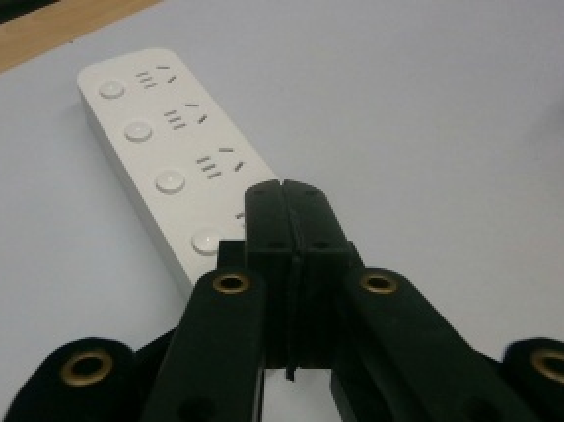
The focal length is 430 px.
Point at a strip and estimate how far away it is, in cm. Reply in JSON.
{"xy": [164, 152], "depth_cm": 23.5}
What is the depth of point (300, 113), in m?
0.306
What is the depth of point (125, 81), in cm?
26.9
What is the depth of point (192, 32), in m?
0.359
